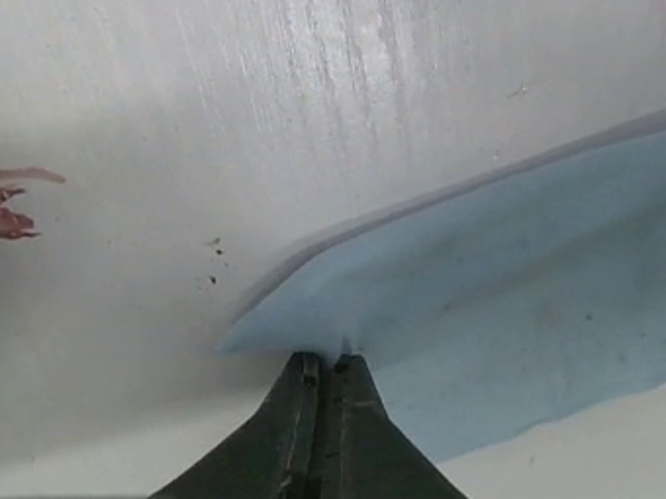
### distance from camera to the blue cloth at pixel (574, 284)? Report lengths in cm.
15.7 centimetres.

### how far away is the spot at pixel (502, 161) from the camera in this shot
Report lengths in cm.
13.8 centimetres.

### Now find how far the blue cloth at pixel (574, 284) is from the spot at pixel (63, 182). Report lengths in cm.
10.1 centimetres.

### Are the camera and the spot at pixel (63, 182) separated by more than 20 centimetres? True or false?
False.

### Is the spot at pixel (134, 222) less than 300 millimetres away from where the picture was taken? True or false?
True.

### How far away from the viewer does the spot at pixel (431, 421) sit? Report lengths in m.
0.169 metres.

